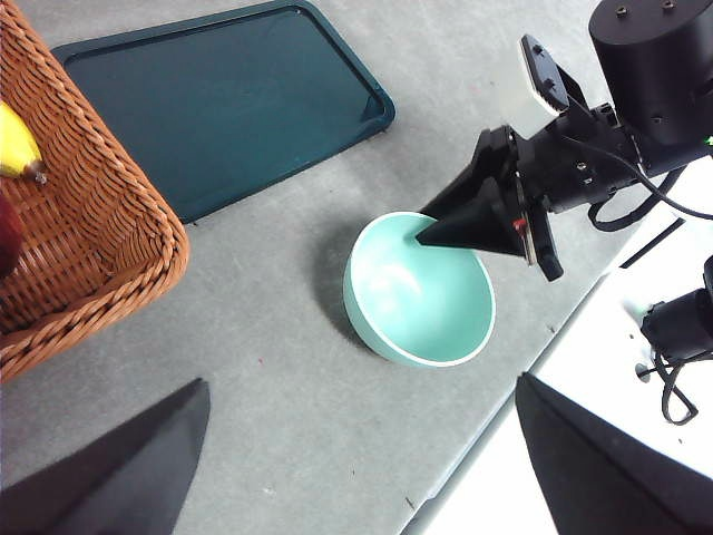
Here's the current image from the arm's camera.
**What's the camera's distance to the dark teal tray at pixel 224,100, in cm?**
Around 41.8 centimeters.

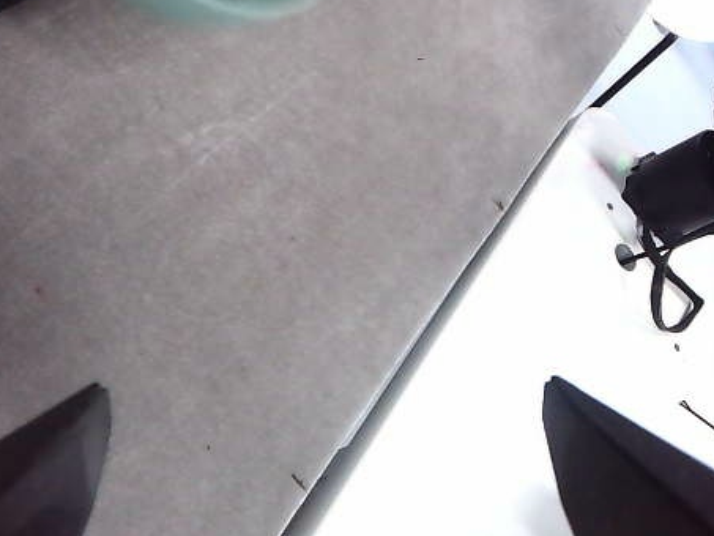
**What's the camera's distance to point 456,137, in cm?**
Around 45.2 centimeters.

